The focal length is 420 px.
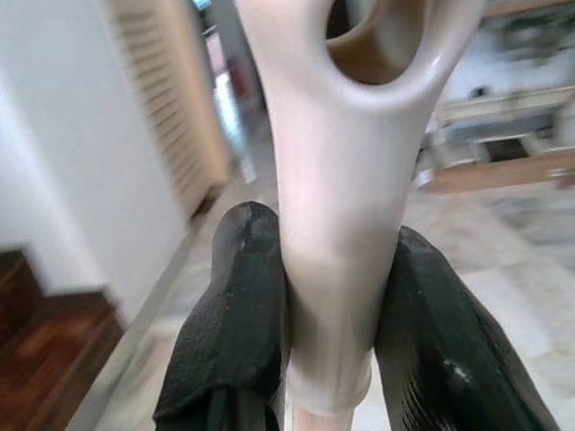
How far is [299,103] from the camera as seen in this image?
0.057 m

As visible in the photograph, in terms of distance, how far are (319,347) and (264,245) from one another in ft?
0.082

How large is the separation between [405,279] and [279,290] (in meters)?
0.023

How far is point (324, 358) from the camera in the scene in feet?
0.288

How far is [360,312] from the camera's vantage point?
0.078 metres

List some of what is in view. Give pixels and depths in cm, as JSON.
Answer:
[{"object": "broom handle", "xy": [351, 169], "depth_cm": 6.0}]

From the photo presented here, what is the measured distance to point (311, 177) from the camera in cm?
6.2

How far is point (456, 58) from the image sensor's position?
0.197 ft

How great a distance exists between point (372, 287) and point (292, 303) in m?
0.015

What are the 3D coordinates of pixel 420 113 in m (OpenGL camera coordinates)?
(0.019, 0.015, -0.059)

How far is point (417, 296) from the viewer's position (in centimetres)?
7.0

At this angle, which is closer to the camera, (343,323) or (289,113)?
(289,113)

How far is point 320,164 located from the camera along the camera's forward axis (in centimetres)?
6.0

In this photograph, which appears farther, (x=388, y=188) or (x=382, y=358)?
(x=382, y=358)

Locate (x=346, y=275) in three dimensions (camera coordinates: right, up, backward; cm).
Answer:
(1.0, -1.0, -7.1)

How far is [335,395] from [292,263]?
1.75 inches

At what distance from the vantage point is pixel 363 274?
0.071 m
